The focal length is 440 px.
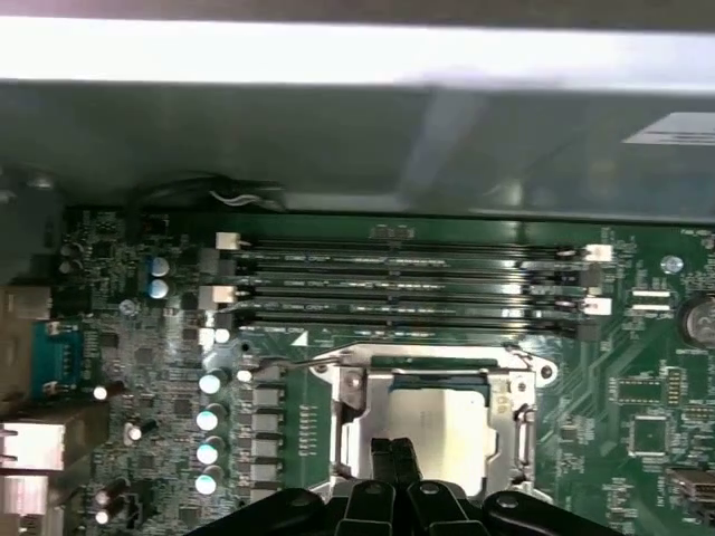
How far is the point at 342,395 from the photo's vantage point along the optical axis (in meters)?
0.18

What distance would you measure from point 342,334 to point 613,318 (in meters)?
0.11

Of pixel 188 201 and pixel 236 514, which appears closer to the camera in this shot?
pixel 236 514

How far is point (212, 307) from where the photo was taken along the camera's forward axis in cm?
17.9

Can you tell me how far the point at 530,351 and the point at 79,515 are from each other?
7.82 inches

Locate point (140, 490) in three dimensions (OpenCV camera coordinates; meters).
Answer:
(-0.087, 0.088, 0.177)

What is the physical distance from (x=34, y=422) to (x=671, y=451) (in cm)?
25.0

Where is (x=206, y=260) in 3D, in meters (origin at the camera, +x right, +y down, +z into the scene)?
(-0.061, -0.005, 0.180)

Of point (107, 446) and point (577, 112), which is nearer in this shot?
point (577, 112)

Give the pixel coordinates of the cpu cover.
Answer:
[363, 442]

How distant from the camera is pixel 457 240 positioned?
184mm

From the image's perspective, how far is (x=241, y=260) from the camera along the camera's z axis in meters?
0.18

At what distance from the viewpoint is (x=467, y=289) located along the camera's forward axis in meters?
0.18

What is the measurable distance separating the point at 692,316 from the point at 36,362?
0.27 meters

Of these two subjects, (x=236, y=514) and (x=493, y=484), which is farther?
(x=493, y=484)

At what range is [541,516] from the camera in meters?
0.10

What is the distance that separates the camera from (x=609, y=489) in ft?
0.60

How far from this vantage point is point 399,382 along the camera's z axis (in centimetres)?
17.8
